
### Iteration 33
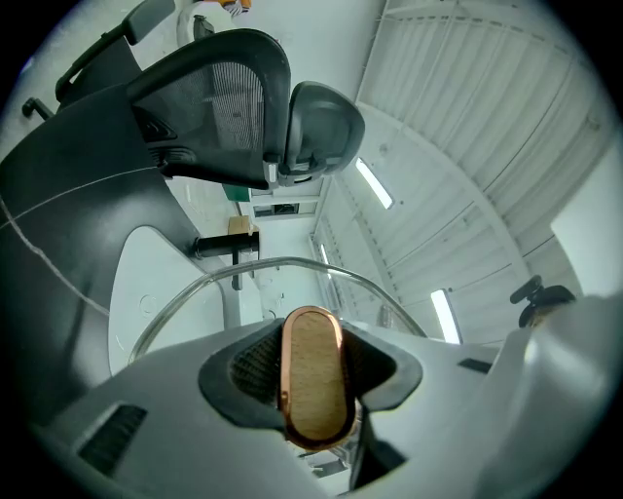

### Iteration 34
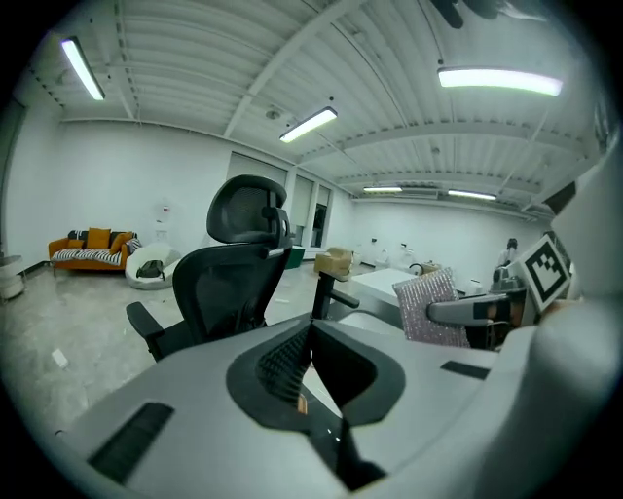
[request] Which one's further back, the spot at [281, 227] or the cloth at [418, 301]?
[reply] the spot at [281, 227]
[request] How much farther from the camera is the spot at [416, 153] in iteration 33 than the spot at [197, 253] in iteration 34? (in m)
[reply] 1.32 meters
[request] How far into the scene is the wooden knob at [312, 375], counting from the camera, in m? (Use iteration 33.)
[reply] 0.07 meters
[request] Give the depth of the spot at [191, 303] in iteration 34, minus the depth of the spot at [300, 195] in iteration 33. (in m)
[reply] -4.24 meters
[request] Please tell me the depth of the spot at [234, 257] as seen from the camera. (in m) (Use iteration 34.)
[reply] 0.32 meters
